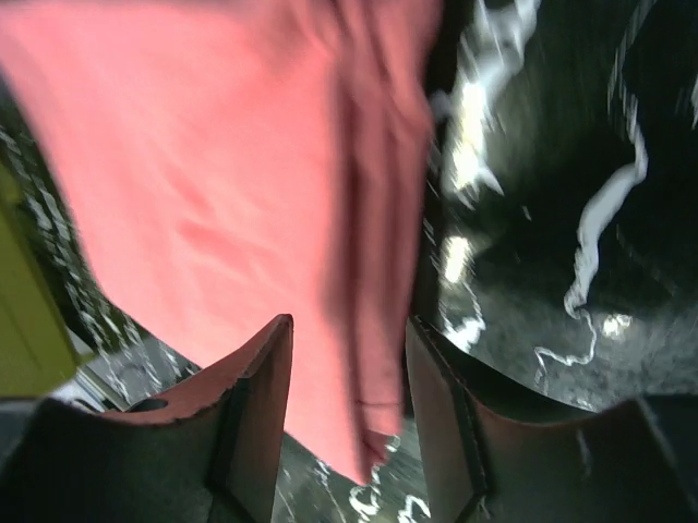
Which is at a greater distance from the camera, the spot at (225,430) or the spot at (587,228)?
1) the spot at (225,430)
2) the spot at (587,228)
=> 2
Which of these is closer to the viewer: the spot at (264,150) or the spot at (646,345)?
1) the spot at (264,150)
2) the spot at (646,345)
=> 2
what is distance of the spot at (629,221) to the camera
1) 11.4 cm
2) 5.9 cm
3) 1.6 cm
4) 3.1 cm
=> 1
I want to know how far the spot at (538,77) is from the camera.
1) 5.9 cm
2) 11.2 cm
3) 21.5 cm
=> 2
